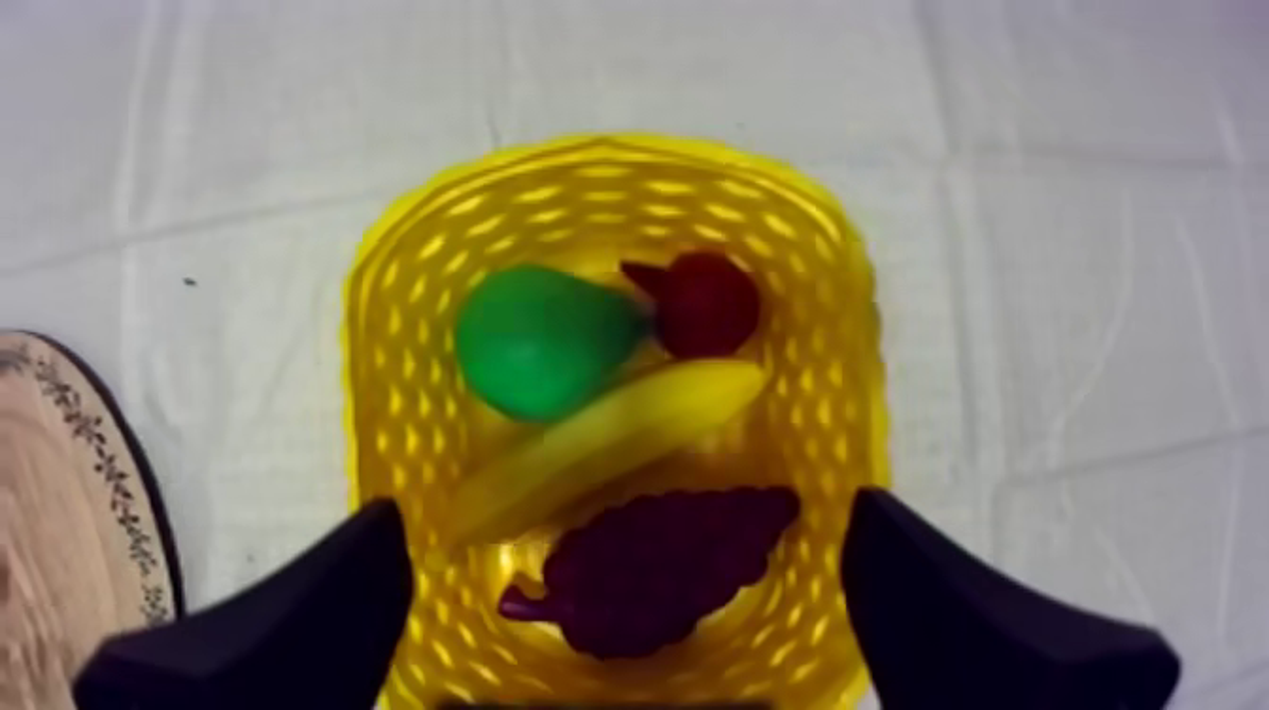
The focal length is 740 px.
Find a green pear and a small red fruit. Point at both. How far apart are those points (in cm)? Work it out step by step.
Green pear: at (544, 340), depth: about 27.9 cm
Small red fruit: at (703, 303), depth: about 30.1 cm
Gap across the image: about 6.4 cm
Depth gap = 30.1 - 27.9 = 2.2 cm
Straight-line distance = sqrt(gap across the image^2 + depth gap^2) = sqrt(6.4^2 + 2.2^2) = 6.8 cm
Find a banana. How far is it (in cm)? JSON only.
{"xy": [605, 444], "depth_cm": 29.8}
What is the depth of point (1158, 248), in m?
0.35
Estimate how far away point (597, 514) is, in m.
0.32
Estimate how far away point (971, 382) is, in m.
0.34
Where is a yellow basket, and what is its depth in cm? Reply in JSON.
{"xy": [605, 159], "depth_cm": 25.0}
